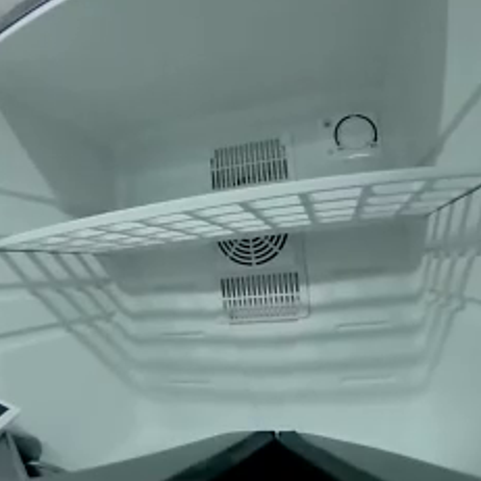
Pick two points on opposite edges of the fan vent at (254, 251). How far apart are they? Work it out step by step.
Actual size ≈ 6.5 cm
Opposite edges: (224, 255), (284, 248)
Apparent size = √((284 − 224)² + (255 − 248)²) = 60 px
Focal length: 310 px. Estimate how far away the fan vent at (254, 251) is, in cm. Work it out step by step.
Depth = focal length × actual size ÷ apparent size = 310 × 6.5 ÷ 60 = 33.6 cm
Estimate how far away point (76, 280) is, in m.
0.292
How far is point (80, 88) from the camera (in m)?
0.229
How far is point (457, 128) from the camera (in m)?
0.179
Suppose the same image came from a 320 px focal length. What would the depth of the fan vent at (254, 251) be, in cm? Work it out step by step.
Depth = focal length × actual size ÷ apparent size = 320 × 6.5 ÷ 60 = 34.7 cm
